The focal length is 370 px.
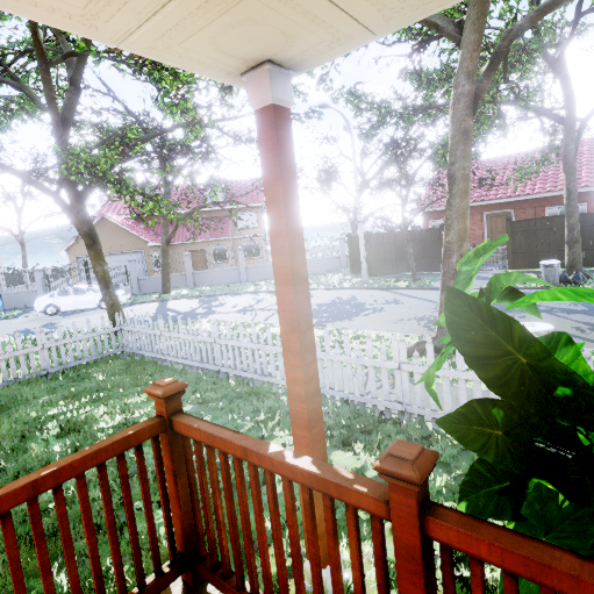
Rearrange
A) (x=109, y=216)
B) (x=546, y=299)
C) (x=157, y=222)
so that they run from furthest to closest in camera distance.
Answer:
(x=157, y=222)
(x=109, y=216)
(x=546, y=299)

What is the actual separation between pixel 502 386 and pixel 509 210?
24597mm

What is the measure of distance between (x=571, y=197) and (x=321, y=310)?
1047cm

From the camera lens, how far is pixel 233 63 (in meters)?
2.14

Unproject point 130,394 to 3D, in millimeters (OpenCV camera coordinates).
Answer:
(-3025, 1766, 7223)

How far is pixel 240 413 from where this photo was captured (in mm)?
5928

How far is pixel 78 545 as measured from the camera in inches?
141

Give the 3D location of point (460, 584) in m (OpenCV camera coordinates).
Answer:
(1.12, 1.93, 2.57)

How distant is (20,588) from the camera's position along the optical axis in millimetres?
1540

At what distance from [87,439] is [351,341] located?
18.7ft

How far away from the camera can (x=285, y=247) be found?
2374mm

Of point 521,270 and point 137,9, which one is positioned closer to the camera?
point 137,9

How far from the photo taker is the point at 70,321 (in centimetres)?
1855

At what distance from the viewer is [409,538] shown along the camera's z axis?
3.59 ft

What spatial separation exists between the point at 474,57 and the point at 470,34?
44 cm

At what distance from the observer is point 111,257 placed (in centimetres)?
3046

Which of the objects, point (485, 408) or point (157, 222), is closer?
point (485, 408)

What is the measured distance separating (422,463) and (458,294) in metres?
0.59

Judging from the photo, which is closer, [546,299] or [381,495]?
[381,495]

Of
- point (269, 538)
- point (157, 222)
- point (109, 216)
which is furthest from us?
point (157, 222)

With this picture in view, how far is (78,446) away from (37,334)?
4.78 metres

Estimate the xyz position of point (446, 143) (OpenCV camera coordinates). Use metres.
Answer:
(4.54, -4.65, 10.64)

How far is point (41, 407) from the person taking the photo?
7.14m
